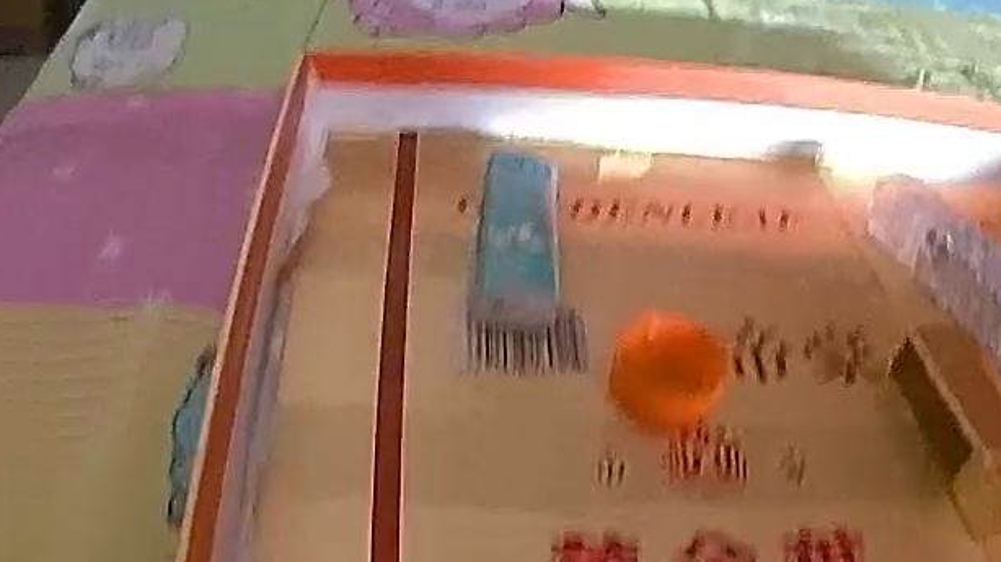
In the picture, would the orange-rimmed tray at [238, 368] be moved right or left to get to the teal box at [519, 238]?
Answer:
right
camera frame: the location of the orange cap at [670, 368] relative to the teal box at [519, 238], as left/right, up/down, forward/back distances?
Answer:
right 0.040 m / down 0.036 m / back 0.028 m
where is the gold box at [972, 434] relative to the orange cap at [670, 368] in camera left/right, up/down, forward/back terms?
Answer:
right 0.077 m / down 0.017 m / back 0.006 m
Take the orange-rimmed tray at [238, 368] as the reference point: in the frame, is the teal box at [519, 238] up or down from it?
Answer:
up
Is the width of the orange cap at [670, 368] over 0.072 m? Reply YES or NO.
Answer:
NO
